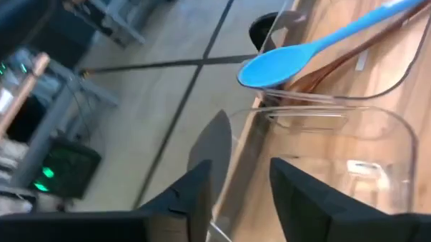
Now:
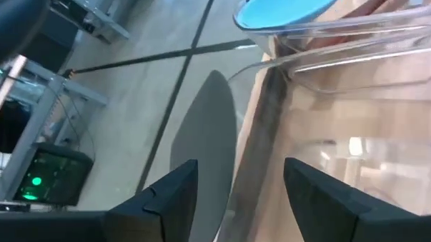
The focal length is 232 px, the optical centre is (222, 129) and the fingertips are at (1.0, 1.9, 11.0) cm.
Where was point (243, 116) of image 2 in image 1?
[238, 140]
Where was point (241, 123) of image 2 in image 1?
[236, 144]
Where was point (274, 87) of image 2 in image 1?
[260, 124]
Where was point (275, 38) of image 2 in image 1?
[262, 92]
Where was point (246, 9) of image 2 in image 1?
[246, 69]
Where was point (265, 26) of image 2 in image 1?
[256, 86]
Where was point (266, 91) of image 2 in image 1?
[255, 126]
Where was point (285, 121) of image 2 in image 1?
[268, 142]
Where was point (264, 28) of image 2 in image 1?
[255, 87]
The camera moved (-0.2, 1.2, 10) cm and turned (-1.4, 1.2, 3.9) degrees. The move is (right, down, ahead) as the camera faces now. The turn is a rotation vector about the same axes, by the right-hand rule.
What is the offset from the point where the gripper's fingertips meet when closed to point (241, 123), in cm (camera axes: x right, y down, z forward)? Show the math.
Match in image 1: (236, 144)
Lens distortion: small, but the parallax is too slight for a reliable depth
Depth ≈ 22.6 cm
Right of the camera = (x - centre x) × depth / focal length = (241 - 222) × 22.6 / 232 = 1.9 cm
Down from the camera = (y - centre y) × depth / focal length = (123 - 129) × 22.6 / 232 = -0.6 cm
Offset = (right, down, depth) - fingertips = (1.9, -0.6, 22.6) - (1.0, 1.9, 11.0) = (0.9, -2.5, 11.6) cm
Between the fingers? no
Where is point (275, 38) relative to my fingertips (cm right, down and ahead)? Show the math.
Match in image 1: (262, 92)
Lens distortion: small
Corrected for the turn = (262, 92) rotated by (1.4, -1.2, -3.9) degrees = (254, 84)
Parallax in y = 84 - 38 = 46 px
Pixels from centre = 84 - 129 = -45 px
Depth = (focal length × move down - pixels from centre × move ahead) / parallax = (232 × 1.2 - (-45) × 10) / 46 = (278.4 - (-450)) / 46 = 728.4 / 46 = 15.8 cm
Right of the camera = (x - centre x) × depth / focal length = (275 - 222) × 15.8 / 232 = 3.6 cm
Down from the camera = (y - centre y) × depth / focal length = (38 - 129) × 15.8 / 232 = -6.2 cm
Offset = (right, down, depth) - fingertips = (3.6, -6.2, 15.8) - (1.0, 1.9, 11.0) = (2.6, -8.1, 4.8) cm
Between the fingers? no
